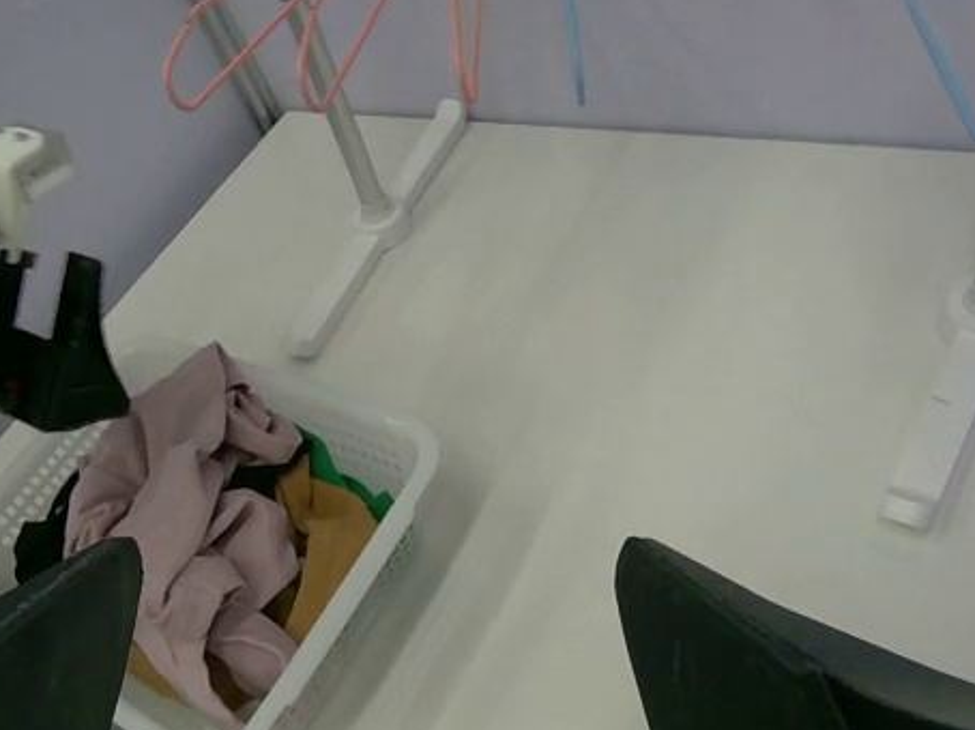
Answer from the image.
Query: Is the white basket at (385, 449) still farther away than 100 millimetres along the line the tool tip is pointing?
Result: Yep.
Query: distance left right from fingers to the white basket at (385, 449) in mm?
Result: Right: 2 millimetres.
